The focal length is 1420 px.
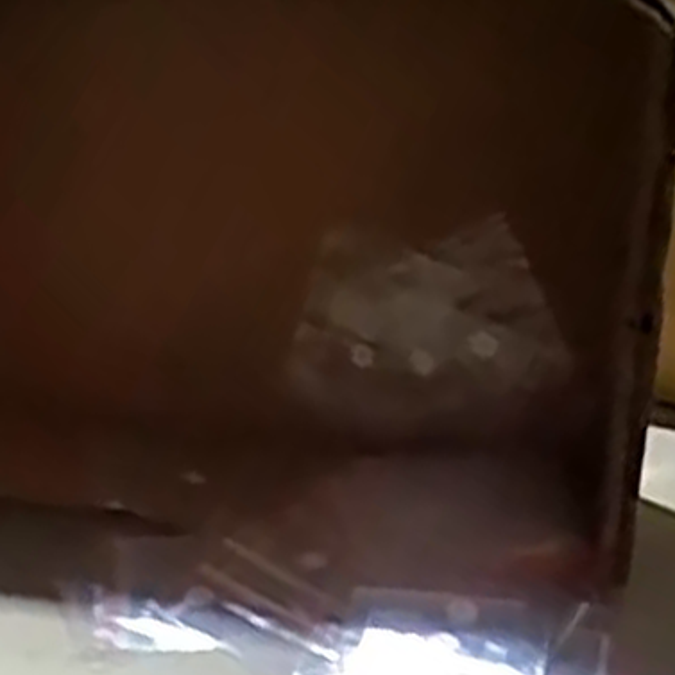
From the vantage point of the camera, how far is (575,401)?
583mm

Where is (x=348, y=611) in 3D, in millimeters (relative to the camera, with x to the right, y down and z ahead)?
(4, 96, 492)

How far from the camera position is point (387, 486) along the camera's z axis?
575mm

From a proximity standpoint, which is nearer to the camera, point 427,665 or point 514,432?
point 427,665

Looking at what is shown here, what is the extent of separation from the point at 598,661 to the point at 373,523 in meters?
0.11

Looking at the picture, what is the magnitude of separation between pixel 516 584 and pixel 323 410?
0.15 meters

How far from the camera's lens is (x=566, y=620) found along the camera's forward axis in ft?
1.60

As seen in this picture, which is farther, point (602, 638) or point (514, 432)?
point (514, 432)

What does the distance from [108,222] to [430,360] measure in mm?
155

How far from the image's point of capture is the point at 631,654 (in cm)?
47.8

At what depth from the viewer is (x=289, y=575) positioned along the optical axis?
511 millimetres

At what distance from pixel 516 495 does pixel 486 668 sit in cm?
13.1

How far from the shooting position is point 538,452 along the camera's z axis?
1.930ft

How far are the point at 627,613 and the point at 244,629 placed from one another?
134mm

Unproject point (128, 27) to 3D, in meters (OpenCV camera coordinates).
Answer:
(-0.081, -0.119, 0.547)

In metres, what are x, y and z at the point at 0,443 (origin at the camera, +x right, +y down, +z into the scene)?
(-0.137, 0.043, 0.568)

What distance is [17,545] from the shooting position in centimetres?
52.9

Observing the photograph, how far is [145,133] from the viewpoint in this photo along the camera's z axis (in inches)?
23.16

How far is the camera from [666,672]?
0.47 metres

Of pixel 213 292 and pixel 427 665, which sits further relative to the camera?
pixel 213 292

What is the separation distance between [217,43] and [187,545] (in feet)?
0.62
